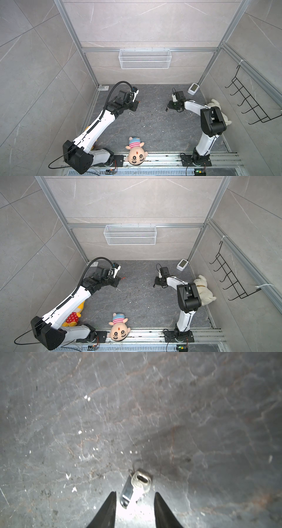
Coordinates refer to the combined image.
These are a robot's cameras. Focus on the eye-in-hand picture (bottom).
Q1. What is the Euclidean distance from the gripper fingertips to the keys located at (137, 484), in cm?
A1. ~3.6 centimeters

